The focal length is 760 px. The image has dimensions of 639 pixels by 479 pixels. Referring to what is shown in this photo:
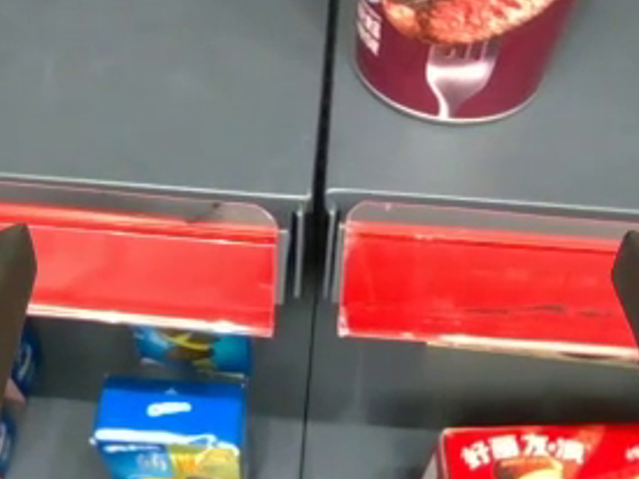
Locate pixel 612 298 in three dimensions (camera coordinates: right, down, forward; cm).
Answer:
(8.8, 1.8, 23.5)

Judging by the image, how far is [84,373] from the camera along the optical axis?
61.7 cm

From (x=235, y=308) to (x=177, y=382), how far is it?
10.37 inches

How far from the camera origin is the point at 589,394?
2.044 feet

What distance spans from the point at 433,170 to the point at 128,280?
10.3cm

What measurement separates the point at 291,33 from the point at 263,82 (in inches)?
1.05

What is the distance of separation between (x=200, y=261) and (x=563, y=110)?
0.13m

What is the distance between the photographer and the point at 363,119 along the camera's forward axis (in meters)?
0.25

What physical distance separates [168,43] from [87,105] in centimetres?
3.9

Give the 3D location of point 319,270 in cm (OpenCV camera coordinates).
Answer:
(-0.1, 1.1, 26.0)

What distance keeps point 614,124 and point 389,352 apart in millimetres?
410

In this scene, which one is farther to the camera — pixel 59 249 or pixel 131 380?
pixel 131 380

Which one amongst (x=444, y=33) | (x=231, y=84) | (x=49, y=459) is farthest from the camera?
(x=49, y=459)

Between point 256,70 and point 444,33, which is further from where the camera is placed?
point 256,70

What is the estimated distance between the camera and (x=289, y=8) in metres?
0.28

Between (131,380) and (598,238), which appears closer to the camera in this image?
(598,238)

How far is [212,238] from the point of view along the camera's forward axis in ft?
0.76

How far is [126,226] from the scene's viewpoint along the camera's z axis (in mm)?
232

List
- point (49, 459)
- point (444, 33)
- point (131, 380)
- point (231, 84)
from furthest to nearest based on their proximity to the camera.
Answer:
point (49, 459) > point (131, 380) > point (231, 84) > point (444, 33)

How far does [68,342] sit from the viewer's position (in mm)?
628

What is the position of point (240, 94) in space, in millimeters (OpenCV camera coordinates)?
(-27, -49, 259)

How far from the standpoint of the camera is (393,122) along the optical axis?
0.824 ft

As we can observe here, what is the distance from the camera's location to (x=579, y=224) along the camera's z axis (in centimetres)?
23.0
